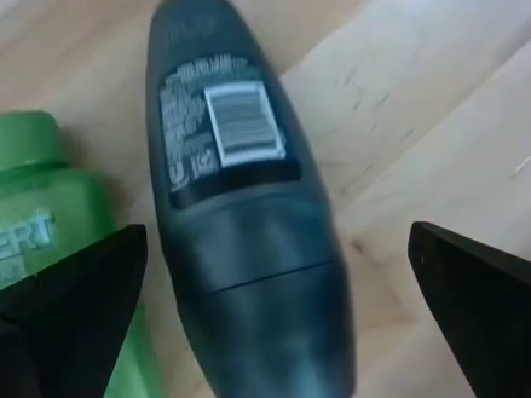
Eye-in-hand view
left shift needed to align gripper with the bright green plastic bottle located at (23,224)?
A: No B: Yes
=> B
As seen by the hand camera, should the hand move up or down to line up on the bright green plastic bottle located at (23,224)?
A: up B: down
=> A
